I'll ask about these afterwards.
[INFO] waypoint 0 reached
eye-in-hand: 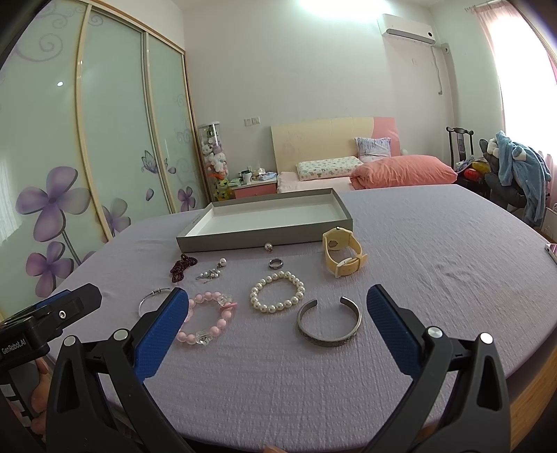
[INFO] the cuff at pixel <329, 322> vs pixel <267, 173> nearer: The cuff at pixel <329, 322>.
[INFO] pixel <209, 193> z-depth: 2.5m.
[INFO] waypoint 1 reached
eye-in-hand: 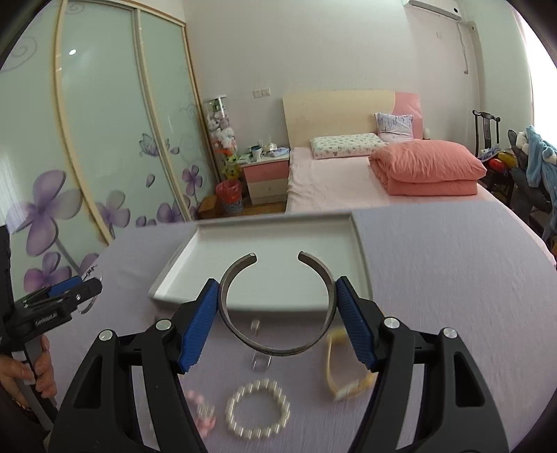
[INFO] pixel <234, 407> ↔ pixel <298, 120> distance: 2.2m.
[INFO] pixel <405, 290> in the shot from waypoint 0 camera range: 0.2m.
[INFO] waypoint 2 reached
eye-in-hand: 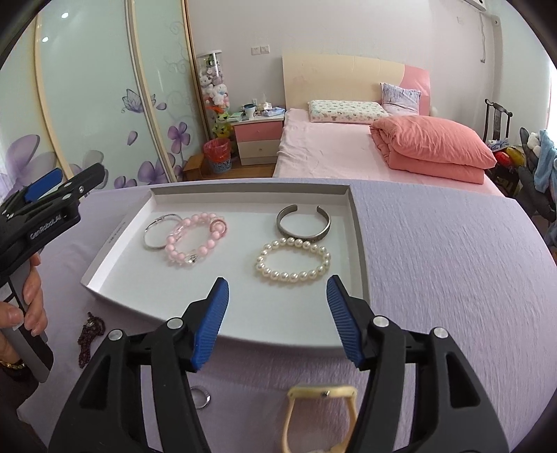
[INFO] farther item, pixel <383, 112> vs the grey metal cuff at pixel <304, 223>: Pixel <383, 112>.
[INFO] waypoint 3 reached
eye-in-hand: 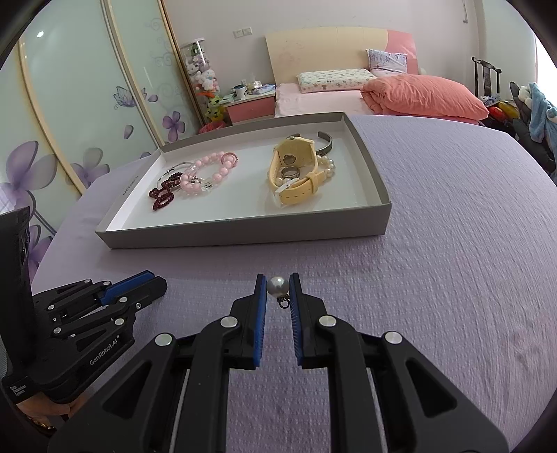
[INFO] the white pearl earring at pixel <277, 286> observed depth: 0.1m.
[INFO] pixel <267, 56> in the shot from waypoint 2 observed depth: 1.6m.
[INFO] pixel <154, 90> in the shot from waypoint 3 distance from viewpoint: 1.3m.
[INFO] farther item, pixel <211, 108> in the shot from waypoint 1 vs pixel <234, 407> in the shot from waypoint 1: Pixel <211, 108> in the shot from waypoint 1.
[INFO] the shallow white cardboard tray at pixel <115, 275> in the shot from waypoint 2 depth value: 0.2m.
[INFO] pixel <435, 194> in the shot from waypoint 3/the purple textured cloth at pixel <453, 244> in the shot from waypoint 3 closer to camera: The purple textured cloth at pixel <453, 244> in the shot from waypoint 3.
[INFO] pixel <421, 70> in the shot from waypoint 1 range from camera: 1.5m.
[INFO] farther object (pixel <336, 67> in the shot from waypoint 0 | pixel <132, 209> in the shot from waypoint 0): Pixel <336, 67> in the shot from waypoint 0.
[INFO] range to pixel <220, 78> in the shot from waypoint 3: 1.7m.
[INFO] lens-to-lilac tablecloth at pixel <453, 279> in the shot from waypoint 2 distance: 0.2m.
